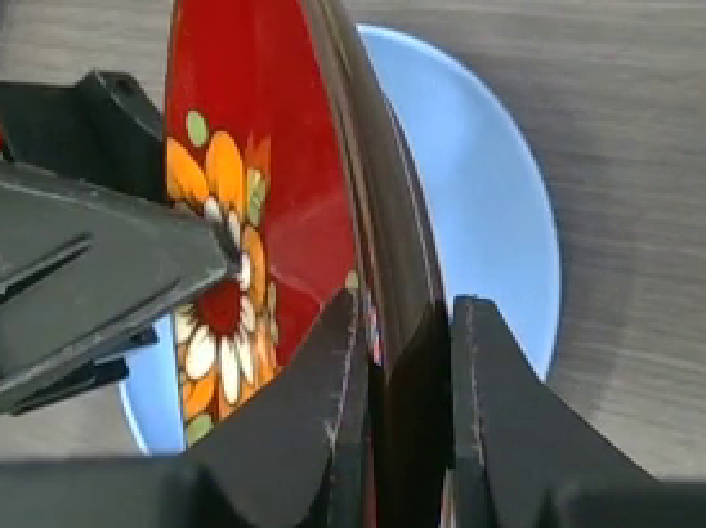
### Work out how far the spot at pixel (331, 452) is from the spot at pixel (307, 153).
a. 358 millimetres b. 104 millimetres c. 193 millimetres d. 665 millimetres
b

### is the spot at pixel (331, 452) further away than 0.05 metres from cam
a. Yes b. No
a

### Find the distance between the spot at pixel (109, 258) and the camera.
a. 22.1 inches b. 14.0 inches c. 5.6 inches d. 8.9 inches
d

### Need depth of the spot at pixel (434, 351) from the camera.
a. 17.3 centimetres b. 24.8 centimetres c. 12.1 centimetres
c

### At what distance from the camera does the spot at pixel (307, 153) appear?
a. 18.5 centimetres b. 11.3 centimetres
a

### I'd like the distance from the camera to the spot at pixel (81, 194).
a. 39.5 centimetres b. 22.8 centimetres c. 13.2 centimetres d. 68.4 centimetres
b

